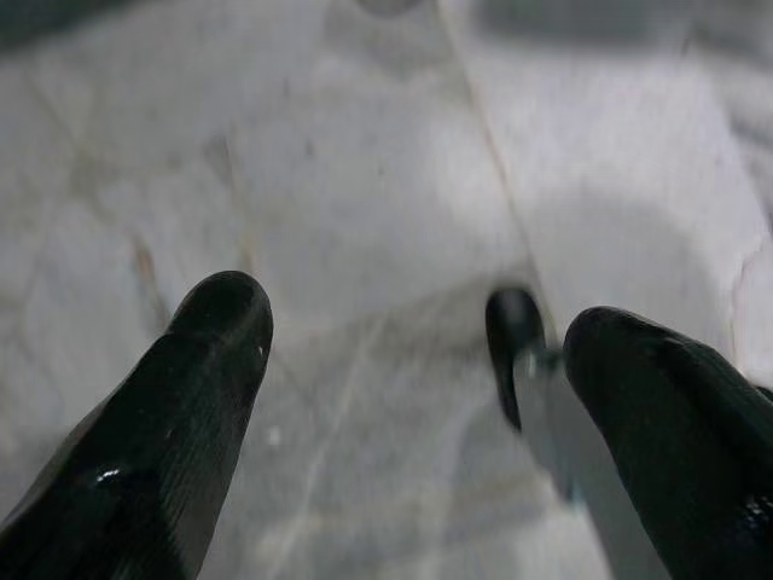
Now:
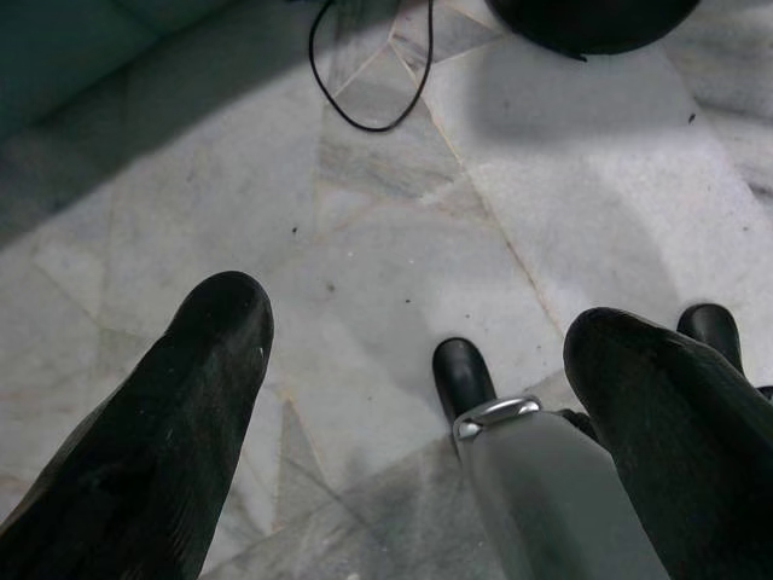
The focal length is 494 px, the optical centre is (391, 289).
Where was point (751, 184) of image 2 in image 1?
[732, 118]
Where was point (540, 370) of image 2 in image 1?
[496, 264]
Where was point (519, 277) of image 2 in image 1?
[493, 168]
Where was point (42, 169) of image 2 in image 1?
out of view
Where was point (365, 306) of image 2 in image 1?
[339, 171]
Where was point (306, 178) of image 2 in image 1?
[307, 41]
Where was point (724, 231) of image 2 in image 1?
[697, 158]
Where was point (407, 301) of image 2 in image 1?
[381, 172]
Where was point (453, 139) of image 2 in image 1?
[454, 28]
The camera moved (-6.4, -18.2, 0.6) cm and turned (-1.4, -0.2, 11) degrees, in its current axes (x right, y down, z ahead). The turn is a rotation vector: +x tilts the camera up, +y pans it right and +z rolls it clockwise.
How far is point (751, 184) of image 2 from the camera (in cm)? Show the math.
Same point in image 1: (732, 118)
Lens distortion: small
With the camera's turn undone = (732, 118) rotated by (1.4, 0.2, -11) degrees = (698, 41)
Parallax in y = 41 − 184 = -143 px
Pixels from centre = 41 − 289 = -248 px
Depth = (focal length × move down − pixels from centre × move ahead) / parallax = (494 × (-18.2) − (-248) × 0.6) / (-143) = (-8990.8 − (-148.8)) / (-143) = -8842 / (-143) = 61.8 cm
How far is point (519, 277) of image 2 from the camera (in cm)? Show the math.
Same point in image 1: (493, 168)
Lens distortion: small
With the camera's turn undone = (493, 168) rotated by (1.4, 0.2, -11) degrees = (469, 138)
Parallax in y = 138 − 277 = -139 px
Pixels from centre = 138 − 289 = -151 px
Depth = (focal length × move down − pixels from centre × move ahead) / parallax = (494 × (-18.2) − (-151) × 0.6) / (-139) = (-8990.8 − (-90.6)) / (-139) = -8900.2 / (-139) = 64.0 cm
